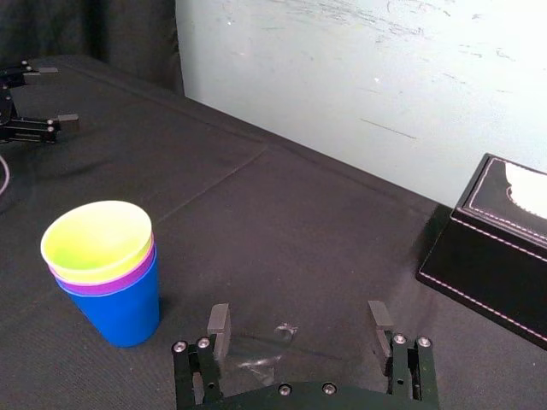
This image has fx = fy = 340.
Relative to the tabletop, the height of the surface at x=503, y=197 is 3.8 inches.
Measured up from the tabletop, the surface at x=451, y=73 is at 3.6 inches.
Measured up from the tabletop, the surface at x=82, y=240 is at 3.4 inches.
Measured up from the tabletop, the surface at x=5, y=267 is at 0.0 inches.
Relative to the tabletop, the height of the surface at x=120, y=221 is 3.7 inches.
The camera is 10.3 inches above the tabletop.
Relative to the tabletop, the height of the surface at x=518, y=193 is 4.0 inches.
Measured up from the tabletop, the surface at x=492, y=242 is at 3.2 inches.
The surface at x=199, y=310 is 0.0 inches above the tabletop.
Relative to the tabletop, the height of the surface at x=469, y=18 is 6.9 inches.
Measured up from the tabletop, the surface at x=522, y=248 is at 3.4 inches.
